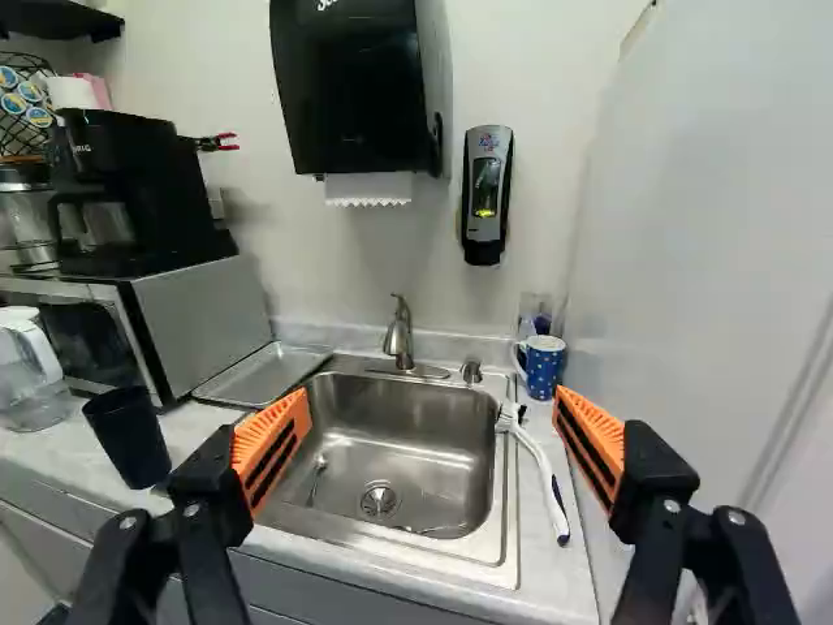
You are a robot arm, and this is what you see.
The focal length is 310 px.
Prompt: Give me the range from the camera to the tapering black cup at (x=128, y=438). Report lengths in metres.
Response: I'd say 0.516m.

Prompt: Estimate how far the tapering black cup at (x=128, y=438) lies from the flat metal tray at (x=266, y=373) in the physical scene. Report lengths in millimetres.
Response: Looks like 397mm.

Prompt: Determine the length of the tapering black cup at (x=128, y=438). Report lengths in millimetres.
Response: Approximately 189mm.

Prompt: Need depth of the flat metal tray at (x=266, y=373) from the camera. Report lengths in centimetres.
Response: I'd estimate 90.8cm.

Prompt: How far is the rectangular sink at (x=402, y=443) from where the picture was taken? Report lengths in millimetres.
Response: About 899mm.

